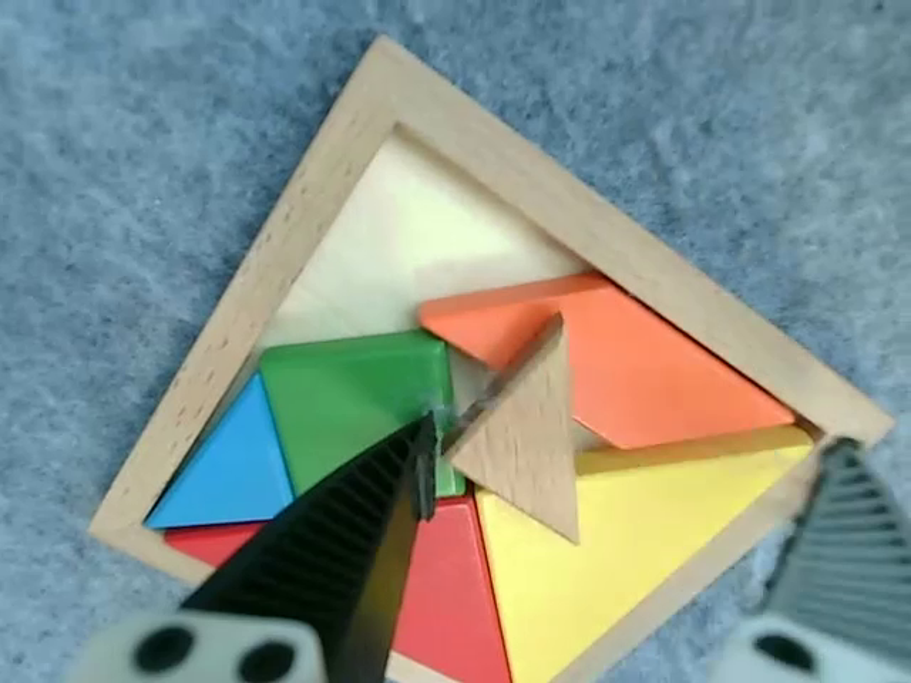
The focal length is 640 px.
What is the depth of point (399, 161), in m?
0.11
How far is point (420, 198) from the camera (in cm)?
11.4
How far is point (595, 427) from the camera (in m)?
0.13
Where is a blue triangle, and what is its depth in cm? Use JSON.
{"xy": [232, 480], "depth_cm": 13.1}
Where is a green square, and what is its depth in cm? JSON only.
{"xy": [343, 392], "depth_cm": 12.3}
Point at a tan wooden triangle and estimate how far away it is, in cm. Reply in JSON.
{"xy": [510, 447], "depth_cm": 11.8}
